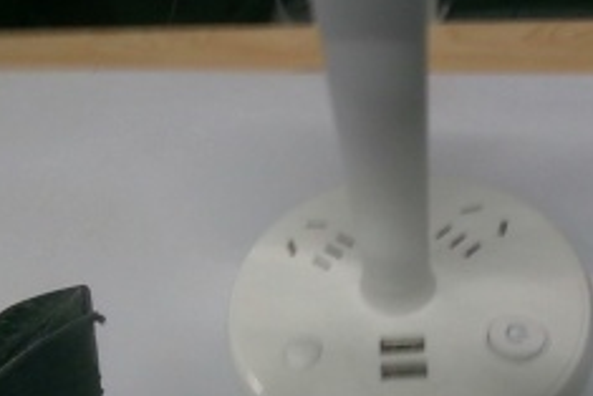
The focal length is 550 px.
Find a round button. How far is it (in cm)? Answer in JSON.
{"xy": [516, 334], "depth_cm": 16.0}
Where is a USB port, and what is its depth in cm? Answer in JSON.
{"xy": [397, 346], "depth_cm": 16.6}
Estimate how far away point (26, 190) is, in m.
0.313
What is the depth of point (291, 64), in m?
0.378
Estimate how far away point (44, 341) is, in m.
0.074
